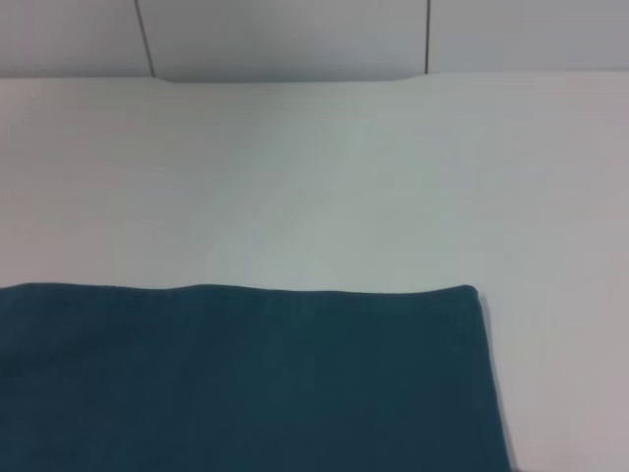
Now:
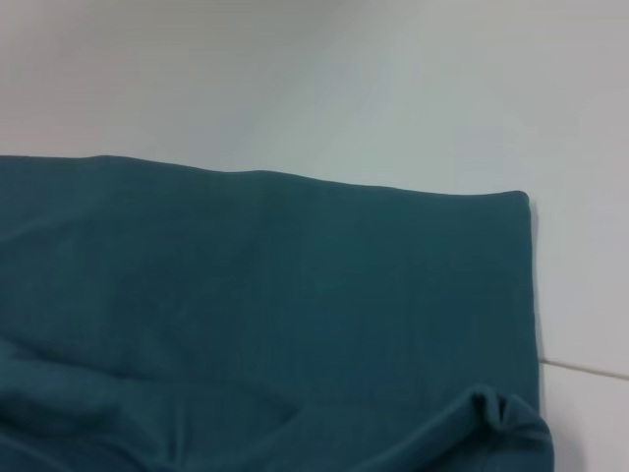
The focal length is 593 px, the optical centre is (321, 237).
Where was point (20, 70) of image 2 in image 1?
out of view
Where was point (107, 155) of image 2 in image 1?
[31, 283]
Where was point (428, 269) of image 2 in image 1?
[386, 379]
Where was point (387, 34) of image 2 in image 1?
[318, 135]
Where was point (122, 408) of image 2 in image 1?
out of view
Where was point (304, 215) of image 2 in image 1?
[249, 330]
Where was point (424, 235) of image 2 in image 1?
[378, 340]
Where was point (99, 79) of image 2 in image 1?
[22, 200]
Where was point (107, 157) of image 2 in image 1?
[31, 285]
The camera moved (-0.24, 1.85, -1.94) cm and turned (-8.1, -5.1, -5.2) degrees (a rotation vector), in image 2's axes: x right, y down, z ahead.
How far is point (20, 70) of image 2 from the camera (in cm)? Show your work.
Match in image 1: out of view, so can't triangulate
Depth by eye ≈ 67.6 cm
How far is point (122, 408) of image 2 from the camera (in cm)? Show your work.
Match in image 1: out of view, so can't triangulate
Depth by eye ≈ 33.2 cm
